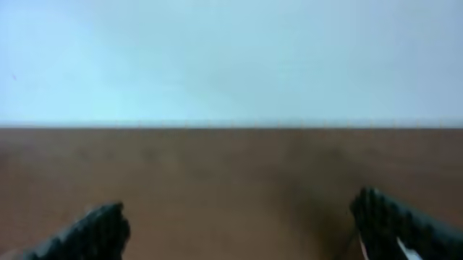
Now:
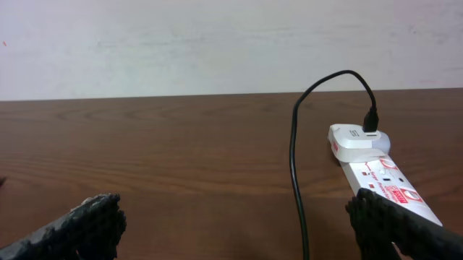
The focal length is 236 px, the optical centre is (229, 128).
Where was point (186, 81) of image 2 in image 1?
[204, 112]
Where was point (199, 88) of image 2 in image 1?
[218, 118]
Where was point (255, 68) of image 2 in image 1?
[280, 101]
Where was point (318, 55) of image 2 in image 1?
[355, 90]
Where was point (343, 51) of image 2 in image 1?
[386, 87]
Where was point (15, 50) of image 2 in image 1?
[26, 80]
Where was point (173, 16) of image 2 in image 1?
[186, 51]
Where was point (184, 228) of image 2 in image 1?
out of view
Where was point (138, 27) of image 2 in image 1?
[148, 60]
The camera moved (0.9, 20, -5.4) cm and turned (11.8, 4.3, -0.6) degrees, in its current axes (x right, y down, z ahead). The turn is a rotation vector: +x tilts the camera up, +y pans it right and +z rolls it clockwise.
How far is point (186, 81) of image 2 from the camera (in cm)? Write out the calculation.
Match in image 1: (204, 112)
Lens distortion: small
With the camera's turn undone = (204, 112) rotated by (-11.8, -4.3, 0.6) degrees = (186, 161)
Disparity in y = 161 − 81 = 80 px
Pixels from centre = 161 − 128 = 33 px
Depth = (focal length × move down − pixels from centre × move ahead) / disparity = (236 × 20 − 33 × (-5.4)) / 80 = (4720 − (-178.2)) / 80 = 4898.2 / 80 = 61.2 cm
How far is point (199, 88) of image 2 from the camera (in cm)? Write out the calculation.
Match in image 1: (218, 118)
Lens distortion: small
With the camera's turn undone = (218, 118) rotated by (-11.8, -4.3, 0.6) degrees = (200, 167)
Disparity in y = 167 − 88 = 79 px
Pixels from centre = 167 − 128 = 39 px
Depth = (focal length × move down − pixels from centre × move ahead) / disparity = (236 × 20 − 39 × (-5.4)) / 79 = (4720 − (-210.6)) / 79 = 4930.6 / 79 = 62.4 cm
